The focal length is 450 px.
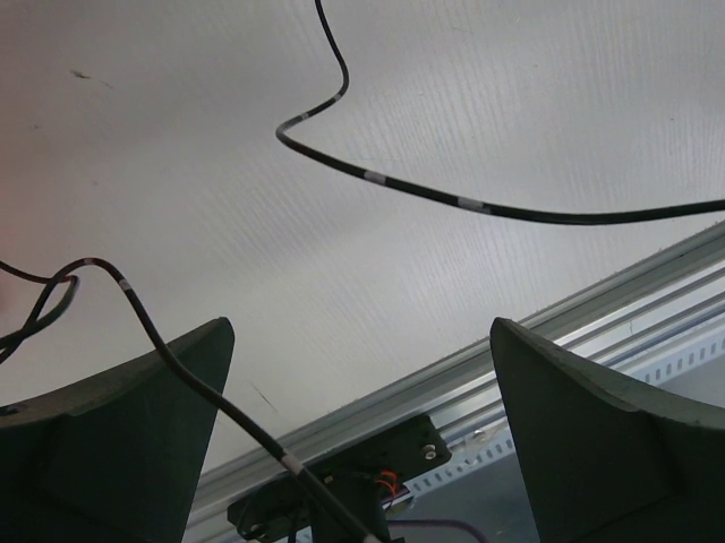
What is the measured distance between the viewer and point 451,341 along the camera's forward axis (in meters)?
0.337

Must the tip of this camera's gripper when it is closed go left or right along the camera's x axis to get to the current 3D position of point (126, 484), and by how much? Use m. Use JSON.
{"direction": "left", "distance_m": 0.044}

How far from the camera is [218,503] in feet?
1.232

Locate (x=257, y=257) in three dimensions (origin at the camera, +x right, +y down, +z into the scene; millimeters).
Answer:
(-63, -13, 262)

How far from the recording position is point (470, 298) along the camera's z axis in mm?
316

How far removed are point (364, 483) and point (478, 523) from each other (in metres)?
0.230

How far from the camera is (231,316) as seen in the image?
0.282m

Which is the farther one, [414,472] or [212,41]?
[414,472]

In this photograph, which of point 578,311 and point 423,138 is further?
point 578,311

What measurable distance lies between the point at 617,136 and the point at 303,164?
19.1cm

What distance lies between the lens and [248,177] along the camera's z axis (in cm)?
23.5

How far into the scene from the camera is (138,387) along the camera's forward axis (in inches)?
3.53

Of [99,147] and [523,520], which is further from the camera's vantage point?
[523,520]

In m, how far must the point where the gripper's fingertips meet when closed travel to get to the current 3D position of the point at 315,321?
0.153

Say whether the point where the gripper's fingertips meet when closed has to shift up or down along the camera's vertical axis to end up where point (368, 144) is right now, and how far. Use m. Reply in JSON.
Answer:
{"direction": "up", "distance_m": 0.089}

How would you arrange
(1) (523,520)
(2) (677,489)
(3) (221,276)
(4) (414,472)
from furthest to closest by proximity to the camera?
(1) (523,520) > (4) (414,472) > (3) (221,276) > (2) (677,489)

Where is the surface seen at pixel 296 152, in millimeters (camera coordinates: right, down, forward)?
(-36, -66, 232)

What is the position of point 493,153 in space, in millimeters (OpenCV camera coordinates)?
(75, -73, 257)

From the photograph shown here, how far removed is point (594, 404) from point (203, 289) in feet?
0.758

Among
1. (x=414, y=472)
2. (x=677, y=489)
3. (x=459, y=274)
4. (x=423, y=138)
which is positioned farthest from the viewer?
(x=414, y=472)

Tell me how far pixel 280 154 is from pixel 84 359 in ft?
0.595

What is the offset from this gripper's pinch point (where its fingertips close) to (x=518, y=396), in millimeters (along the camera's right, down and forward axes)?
(45, 16, -26)

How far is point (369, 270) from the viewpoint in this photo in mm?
285

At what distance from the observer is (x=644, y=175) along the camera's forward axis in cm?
28.9

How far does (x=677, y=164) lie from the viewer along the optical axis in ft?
0.950

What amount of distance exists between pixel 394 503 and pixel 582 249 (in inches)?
12.04

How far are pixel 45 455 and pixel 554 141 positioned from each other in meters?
0.274
